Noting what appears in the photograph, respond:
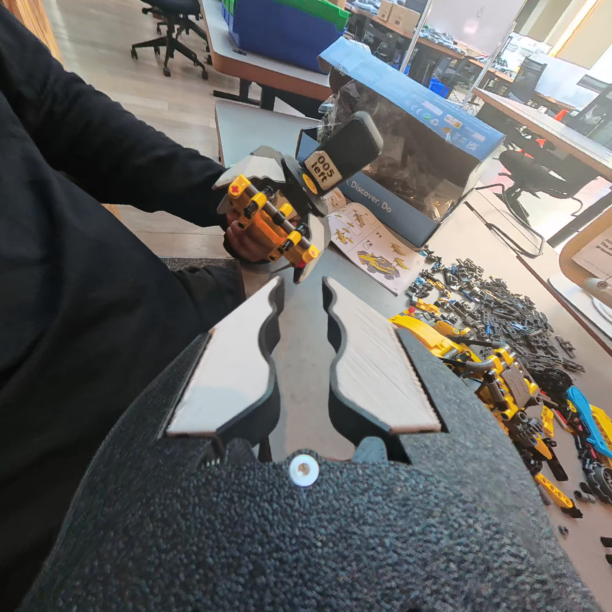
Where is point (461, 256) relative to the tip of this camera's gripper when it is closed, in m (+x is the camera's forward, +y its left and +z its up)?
(0.341, -0.298, 0.082)

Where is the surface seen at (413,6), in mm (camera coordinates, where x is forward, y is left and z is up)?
(3037, -1273, 3539)

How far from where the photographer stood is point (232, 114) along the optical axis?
23.48 inches

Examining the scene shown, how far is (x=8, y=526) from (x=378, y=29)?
420.9 centimetres

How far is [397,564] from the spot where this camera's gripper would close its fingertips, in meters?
0.126

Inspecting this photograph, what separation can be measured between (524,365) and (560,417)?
68 mm

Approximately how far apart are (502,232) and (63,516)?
80.0 cm

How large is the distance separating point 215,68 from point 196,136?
1.594 meters

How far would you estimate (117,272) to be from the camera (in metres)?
0.212

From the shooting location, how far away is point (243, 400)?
0.070 metres

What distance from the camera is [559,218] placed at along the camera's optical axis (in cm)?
249.1

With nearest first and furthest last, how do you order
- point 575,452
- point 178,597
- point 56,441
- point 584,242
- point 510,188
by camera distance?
point 178,597, point 56,441, point 575,452, point 584,242, point 510,188

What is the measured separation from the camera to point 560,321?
1.472 feet

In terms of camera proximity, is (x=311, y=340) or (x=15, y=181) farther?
(x=311, y=340)

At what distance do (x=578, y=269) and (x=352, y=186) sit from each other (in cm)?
40.5

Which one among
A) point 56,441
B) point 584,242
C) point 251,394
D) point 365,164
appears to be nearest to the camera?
point 251,394

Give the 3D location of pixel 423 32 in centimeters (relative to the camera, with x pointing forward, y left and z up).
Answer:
(237.4, -108.9, 253.1)

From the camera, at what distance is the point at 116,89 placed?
1.992 metres

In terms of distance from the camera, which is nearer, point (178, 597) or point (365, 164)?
point (178, 597)

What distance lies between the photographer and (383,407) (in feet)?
0.224

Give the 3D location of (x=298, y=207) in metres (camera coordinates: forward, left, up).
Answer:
(0.273, 0.008, 0.104)

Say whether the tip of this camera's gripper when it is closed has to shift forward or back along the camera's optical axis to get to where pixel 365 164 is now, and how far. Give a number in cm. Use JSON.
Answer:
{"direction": "forward", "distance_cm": 11.2}

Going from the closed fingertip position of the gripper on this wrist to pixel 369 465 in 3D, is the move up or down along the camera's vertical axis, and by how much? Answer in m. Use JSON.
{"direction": "down", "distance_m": 0.047}

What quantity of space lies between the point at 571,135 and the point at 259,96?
269.3 centimetres

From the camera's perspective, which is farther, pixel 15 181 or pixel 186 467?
pixel 15 181

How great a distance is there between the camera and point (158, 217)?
4.202 feet

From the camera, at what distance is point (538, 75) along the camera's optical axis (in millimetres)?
3257
